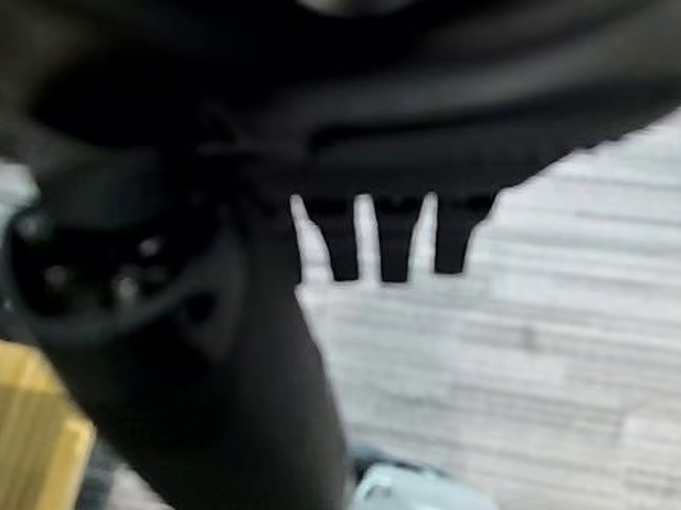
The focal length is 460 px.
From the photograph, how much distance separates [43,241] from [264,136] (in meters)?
0.029

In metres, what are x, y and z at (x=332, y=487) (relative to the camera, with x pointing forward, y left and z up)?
(0.090, 0.001, -0.047)

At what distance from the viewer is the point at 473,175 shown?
0.198 ft

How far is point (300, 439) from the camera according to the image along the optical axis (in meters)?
0.077

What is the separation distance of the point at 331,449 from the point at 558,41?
0.075 m

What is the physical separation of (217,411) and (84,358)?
1.8 centimetres

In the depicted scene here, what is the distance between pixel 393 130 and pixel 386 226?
0.181 feet

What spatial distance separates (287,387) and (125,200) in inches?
1.39

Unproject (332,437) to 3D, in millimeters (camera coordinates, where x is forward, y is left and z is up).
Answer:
(87, 1, -35)

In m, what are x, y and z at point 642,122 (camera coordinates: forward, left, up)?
(0.052, -0.036, 0.016)

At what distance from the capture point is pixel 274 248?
6.7 cm

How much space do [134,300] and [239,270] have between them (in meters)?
0.013

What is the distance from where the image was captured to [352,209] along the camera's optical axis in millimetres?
91

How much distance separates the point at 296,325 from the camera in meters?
0.073

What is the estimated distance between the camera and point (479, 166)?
2.32 inches

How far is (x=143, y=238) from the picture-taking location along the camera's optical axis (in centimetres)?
5.8

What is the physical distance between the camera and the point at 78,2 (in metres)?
0.044

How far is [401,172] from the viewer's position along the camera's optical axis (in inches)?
2.36
